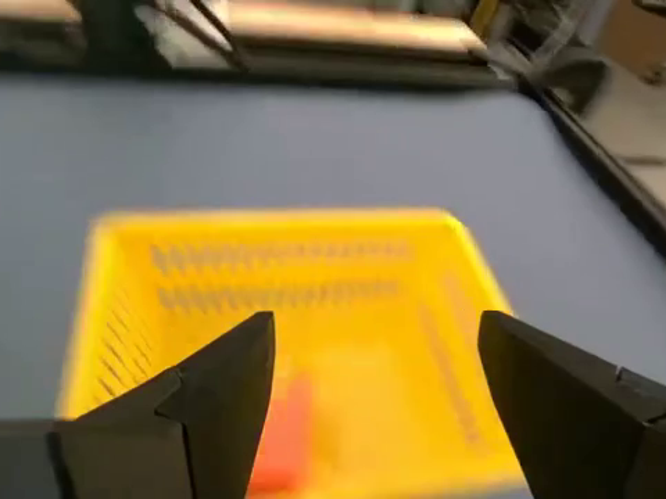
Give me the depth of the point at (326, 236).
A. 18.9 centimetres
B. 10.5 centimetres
A
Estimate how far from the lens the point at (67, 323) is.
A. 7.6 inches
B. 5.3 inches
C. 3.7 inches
A
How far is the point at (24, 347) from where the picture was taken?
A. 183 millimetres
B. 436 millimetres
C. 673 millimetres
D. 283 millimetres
A
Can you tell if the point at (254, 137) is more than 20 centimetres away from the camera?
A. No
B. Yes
B
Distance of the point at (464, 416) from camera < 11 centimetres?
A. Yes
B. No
B
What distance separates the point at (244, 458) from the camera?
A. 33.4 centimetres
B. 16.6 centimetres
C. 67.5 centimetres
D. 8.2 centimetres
D
